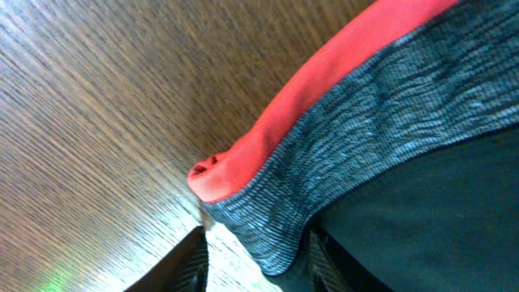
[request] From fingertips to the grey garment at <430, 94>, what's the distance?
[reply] approximately 7.1 centimetres
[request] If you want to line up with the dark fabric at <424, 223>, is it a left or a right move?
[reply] right
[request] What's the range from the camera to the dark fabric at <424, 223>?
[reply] approximately 9.4 centimetres
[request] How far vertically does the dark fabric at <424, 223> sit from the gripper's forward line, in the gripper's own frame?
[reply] up by 0.6 centimetres
